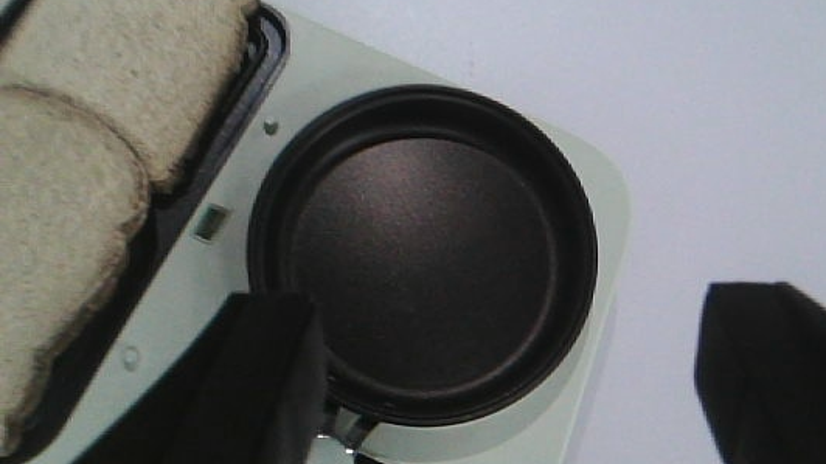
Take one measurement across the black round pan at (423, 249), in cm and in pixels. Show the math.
Physical size ≈ 16.2 cm
Edges: (325, 111), (530, 390)
Apparent size = √((530 - 325)² + (390 - 111)²) = 346 px
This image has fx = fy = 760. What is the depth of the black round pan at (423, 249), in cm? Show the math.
Depth = focal length · physical size / apparent size = 760 · 16.2 / 346 = 35.6 cm
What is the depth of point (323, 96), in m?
0.400
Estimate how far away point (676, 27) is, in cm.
53.7
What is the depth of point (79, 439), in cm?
32.0
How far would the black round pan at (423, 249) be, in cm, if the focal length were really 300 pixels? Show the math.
Depth = focal length · physical size / apparent size = 300 · 16.2 / 346 = 14.0 cm
